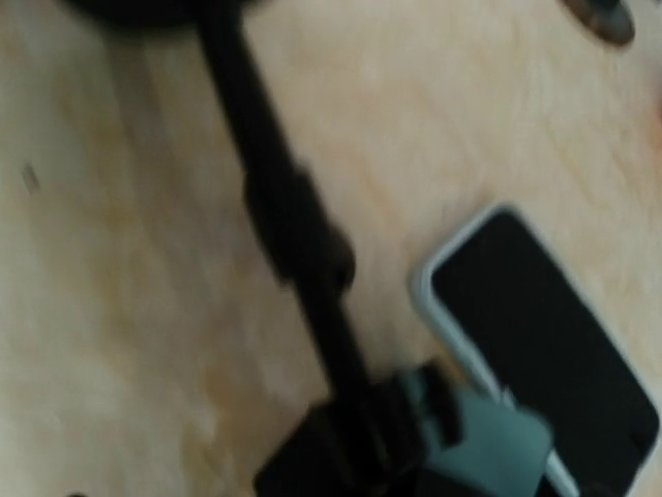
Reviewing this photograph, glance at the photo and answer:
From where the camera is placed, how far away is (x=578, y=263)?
278mm

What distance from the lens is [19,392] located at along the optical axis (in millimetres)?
157

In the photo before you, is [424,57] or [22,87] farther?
[424,57]

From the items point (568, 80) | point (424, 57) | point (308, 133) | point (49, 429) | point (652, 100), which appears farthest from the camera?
point (652, 100)

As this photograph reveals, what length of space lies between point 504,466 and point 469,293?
7.4 cm

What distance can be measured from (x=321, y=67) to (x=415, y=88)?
0.054 meters

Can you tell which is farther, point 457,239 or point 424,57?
point 424,57

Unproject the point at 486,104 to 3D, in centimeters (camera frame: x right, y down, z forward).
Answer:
(9.2, -8.3, 28.9)

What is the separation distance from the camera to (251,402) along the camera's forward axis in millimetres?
187

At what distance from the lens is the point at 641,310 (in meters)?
0.289

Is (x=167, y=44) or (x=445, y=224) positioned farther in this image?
(x=445, y=224)

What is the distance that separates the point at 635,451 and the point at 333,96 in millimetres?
225

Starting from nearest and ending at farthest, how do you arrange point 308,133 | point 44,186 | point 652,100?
point 44,186
point 308,133
point 652,100

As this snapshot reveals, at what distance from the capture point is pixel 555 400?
213 mm

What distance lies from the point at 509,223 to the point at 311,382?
11.5cm

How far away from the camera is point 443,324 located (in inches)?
7.95

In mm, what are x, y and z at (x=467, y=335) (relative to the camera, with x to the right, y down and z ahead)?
(56, 35, 205)

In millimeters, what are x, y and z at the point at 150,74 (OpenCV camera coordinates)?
(-76, -75, 215)

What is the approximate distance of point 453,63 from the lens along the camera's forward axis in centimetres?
29.0

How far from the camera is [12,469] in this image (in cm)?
14.8

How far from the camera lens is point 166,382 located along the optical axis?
17.8 centimetres

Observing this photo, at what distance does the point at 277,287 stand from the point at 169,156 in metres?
0.068

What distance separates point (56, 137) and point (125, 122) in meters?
0.028
